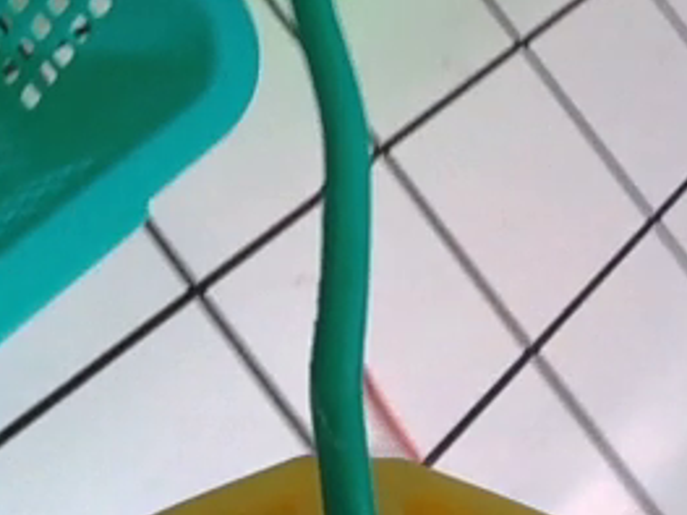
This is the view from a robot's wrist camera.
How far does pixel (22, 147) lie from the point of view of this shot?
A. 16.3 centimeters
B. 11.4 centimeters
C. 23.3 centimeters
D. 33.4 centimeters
D
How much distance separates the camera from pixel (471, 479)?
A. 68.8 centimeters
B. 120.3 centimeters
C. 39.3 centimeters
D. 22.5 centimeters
C
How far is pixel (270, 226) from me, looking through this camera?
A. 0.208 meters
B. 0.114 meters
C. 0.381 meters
C
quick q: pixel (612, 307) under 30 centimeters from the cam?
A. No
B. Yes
A
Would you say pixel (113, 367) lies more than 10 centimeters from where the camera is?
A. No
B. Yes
B
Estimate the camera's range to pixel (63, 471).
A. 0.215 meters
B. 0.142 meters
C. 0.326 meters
C
